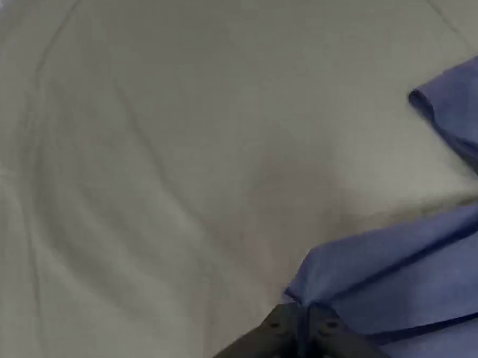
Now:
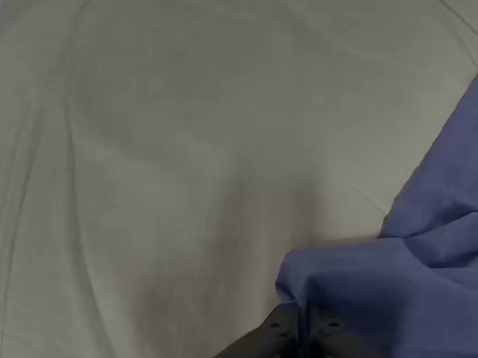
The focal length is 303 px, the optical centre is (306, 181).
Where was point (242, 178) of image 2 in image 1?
[179, 315]
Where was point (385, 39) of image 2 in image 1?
[367, 100]
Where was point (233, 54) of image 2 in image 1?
[180, 135]
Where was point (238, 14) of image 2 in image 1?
[195, 68]
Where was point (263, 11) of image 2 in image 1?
[223, 62]
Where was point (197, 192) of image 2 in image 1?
[137, 324]
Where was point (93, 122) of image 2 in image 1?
[46, 220]
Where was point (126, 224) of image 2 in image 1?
[81, 347]
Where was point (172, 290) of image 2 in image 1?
out of view
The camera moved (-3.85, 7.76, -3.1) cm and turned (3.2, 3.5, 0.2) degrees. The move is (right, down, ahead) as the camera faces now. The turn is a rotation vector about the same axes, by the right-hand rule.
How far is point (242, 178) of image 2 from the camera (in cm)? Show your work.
Match in image 1: (179, 315)
Lens distortion: too large to triangulate
Estimated depth ≈ 15.9 cm
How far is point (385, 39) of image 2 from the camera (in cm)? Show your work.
Match in image 1: (367, 100)
Lens distortion: too large to triangulate
Estimated depth ≈ 23.8 cm
